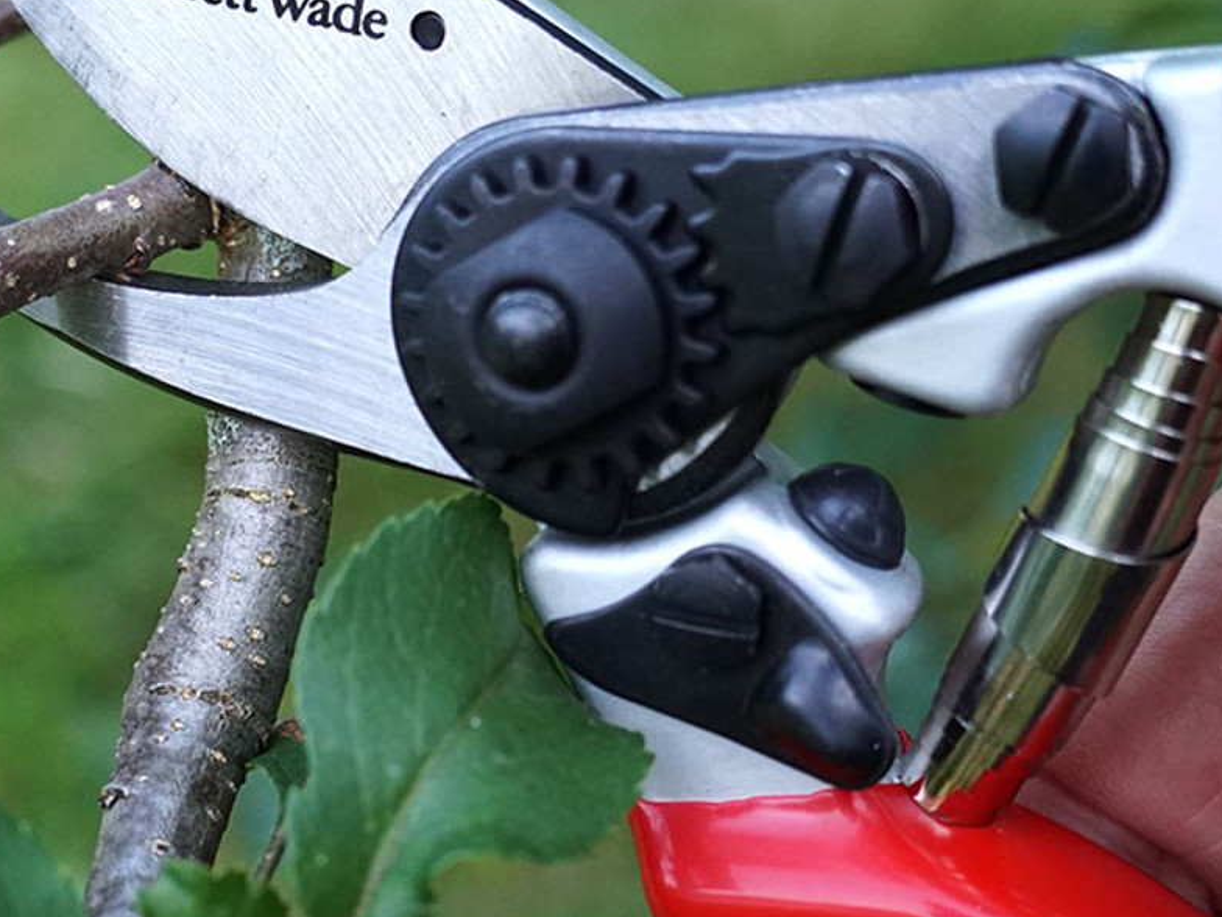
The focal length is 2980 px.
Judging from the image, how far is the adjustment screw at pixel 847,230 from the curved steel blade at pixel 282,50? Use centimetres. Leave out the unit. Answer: 5.5
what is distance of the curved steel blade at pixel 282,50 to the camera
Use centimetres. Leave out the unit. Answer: 26.7
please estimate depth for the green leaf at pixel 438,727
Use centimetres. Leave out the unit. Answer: 23.6
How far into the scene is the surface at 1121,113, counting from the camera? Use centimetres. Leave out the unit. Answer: 25.2
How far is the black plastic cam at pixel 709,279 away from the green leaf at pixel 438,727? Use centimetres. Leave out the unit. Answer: 4.9
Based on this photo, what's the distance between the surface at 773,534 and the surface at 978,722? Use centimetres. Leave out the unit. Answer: 2.6
